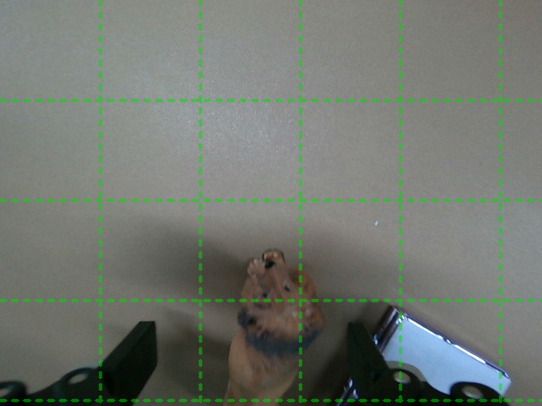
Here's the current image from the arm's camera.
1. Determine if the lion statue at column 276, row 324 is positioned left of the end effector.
no
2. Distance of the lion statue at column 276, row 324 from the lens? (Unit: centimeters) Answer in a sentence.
I'd estimate 12 centimetres.
